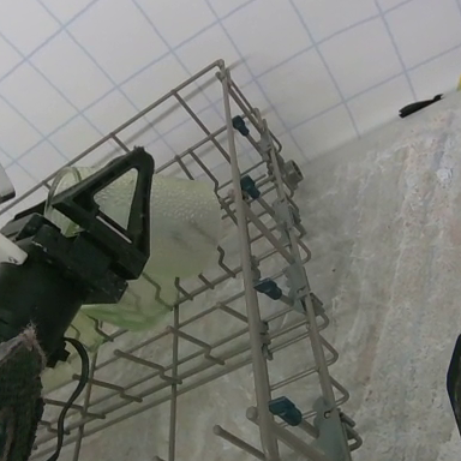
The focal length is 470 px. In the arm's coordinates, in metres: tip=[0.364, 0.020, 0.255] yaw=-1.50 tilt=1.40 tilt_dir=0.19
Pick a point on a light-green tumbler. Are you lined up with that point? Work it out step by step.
Light-green tumbler: pixel (181, 226)
Going straight down, the gripper lands: below the image
Offset right in the image ~ -0.121 m
Offset up in the image ~ 0.206 m
Image right, in the arm's axes = (cos(yaw), sin(yaw)) = (cos(-1.50), sin(-1.50)) = (0.071, -0.997)
Image up, in the arm's axes = (-sin(yaw), cos(yaw)) = (0.997, 0.071)
Move = offset right * image right + offset up * image up = -0.121 * (0.071, -0.997) + 0.206 * (0.997, 0.071) = (0.197, 0.135) m
Target = tip + move = (0.364, 0.020) + (0.197, 0.135) = (0.561, 0.155) m
Distance to move = sqrt(0.197**2 + 0.135**2) = 0.239 m
Lined up (within 0.02 m)? 0.239 >= 0.02, so no
